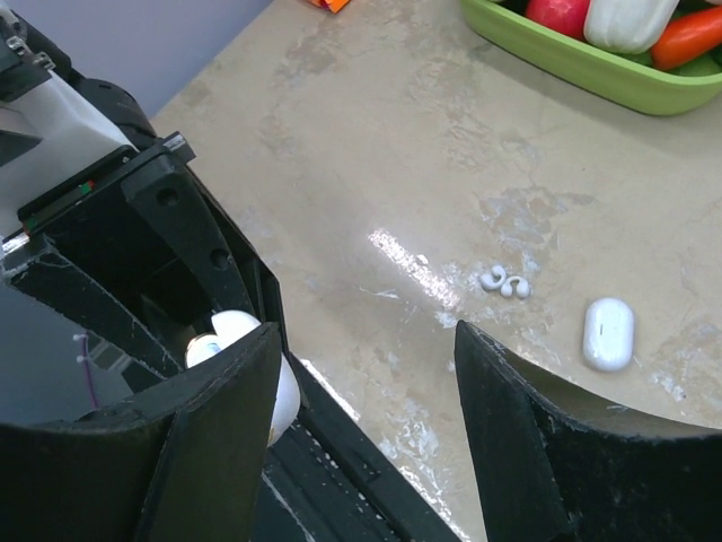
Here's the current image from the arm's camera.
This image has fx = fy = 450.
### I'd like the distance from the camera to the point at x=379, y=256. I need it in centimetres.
Around 50 centimetres

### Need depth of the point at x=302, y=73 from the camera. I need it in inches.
Around 25 inches

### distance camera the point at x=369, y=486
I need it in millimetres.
Around 425 millimetres

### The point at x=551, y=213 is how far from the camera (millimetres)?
Around 466 millimetres

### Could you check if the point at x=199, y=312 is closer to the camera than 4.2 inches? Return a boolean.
False

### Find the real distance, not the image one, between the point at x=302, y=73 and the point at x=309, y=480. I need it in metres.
Around 0.53 metres

